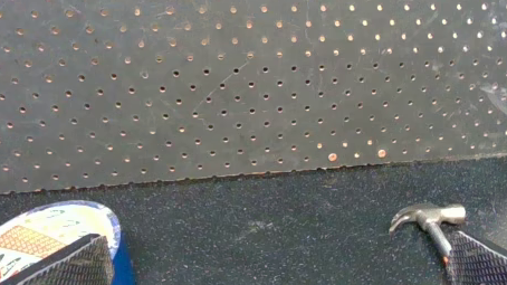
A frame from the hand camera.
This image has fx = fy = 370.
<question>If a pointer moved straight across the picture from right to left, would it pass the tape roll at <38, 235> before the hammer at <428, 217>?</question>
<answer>no</answer>
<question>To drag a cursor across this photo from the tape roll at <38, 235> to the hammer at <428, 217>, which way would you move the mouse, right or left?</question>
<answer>right</answer>
